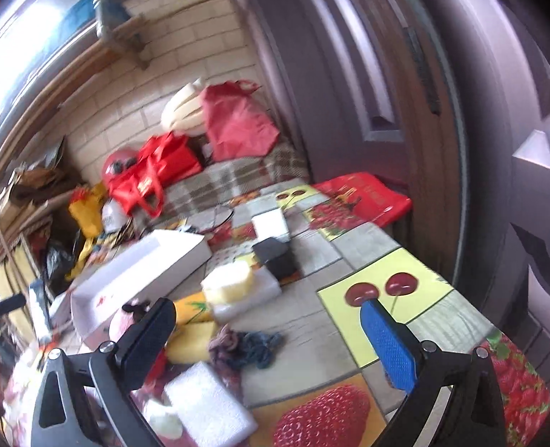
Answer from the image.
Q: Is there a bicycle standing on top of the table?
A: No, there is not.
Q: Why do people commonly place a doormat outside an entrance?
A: It allows people to wipe dirt and moisture from their shoes before entering.
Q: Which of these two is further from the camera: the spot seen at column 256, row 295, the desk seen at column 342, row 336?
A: The spot seen at column 256, row 295, I'd say.
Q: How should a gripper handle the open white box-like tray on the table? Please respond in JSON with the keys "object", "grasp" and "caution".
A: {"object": "open white tray", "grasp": "Grip one side wall gently and keep the tray level.", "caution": "Avoid squeezing hard, and clear nearby items before moving it."}
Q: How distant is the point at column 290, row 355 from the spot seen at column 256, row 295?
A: 3.6 inches
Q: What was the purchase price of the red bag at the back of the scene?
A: The photo cannot show its price.
